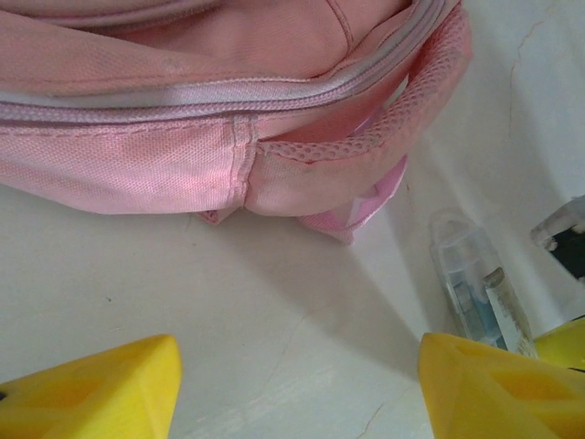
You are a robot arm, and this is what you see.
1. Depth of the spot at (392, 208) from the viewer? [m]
About 0.214m
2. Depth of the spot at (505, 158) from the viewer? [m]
About 0.274m
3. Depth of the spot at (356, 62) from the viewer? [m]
About 0.125m
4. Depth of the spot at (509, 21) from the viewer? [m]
About 0.308m
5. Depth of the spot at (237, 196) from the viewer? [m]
About 0.129m
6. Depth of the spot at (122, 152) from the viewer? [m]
About 0.097m
